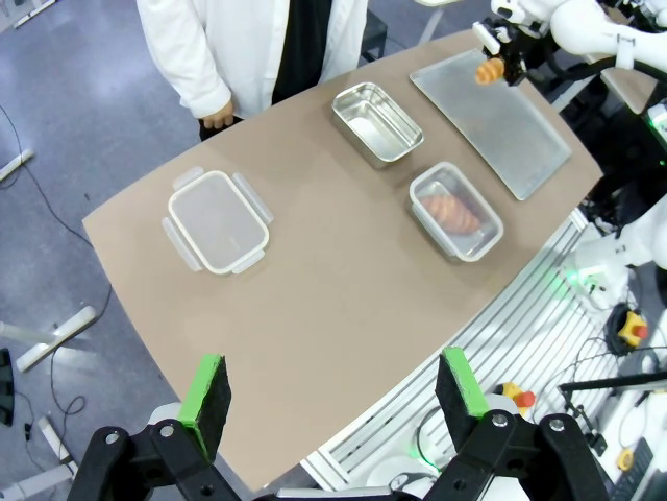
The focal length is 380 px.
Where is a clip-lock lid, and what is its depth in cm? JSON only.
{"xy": [212, 213], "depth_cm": 66.9}
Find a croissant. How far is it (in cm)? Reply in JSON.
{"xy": [454, 218], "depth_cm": 74.3}
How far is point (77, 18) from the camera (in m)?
1.820
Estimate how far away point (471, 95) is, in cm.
87.8
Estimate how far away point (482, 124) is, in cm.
85.1
